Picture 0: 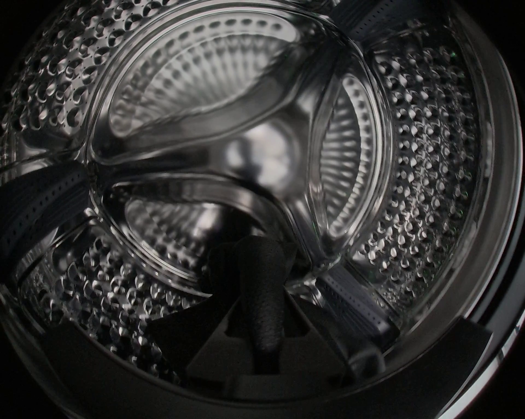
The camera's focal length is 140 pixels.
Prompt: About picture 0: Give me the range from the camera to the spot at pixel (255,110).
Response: 5.7 inches

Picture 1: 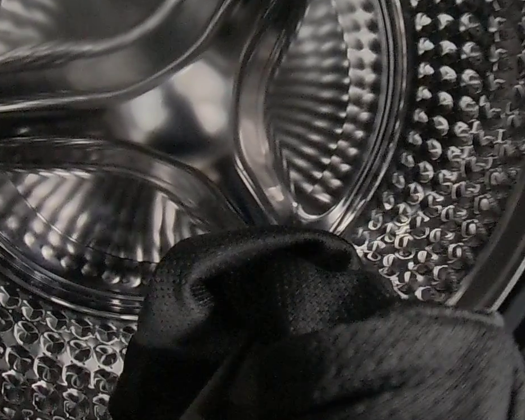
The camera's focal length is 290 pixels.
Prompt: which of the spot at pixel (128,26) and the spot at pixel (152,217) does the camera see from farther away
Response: the spot at pixel (152,217)

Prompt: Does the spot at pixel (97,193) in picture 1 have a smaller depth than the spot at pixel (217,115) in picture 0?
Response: no

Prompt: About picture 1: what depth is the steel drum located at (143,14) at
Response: 7.3 inches

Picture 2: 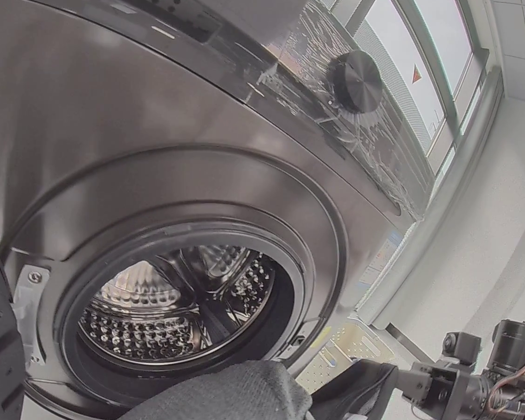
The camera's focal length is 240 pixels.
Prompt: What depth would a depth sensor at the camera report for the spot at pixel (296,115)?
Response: 7.9 inches

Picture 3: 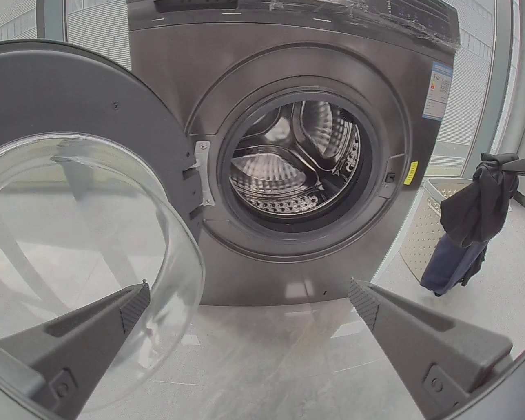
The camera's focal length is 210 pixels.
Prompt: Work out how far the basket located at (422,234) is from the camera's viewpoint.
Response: 27.9 inches

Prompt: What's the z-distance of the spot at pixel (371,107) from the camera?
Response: 12.7 inches

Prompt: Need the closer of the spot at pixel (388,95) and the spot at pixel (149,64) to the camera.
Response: the spot at pixel (149,64)

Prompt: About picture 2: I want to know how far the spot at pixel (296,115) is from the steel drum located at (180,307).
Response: 22.1 inches

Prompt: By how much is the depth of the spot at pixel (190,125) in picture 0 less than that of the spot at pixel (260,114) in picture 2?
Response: 1.9 inches

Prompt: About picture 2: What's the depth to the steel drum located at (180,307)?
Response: 22.9 inches

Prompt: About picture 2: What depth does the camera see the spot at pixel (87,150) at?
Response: 5.4 inches

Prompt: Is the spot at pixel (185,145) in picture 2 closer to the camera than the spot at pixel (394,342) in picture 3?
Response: no

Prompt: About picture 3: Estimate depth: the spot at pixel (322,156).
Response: 27.3 inches

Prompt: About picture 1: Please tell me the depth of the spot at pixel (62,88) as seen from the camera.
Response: 7.6 inches

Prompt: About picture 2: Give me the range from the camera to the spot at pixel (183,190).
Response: 7.5 inches

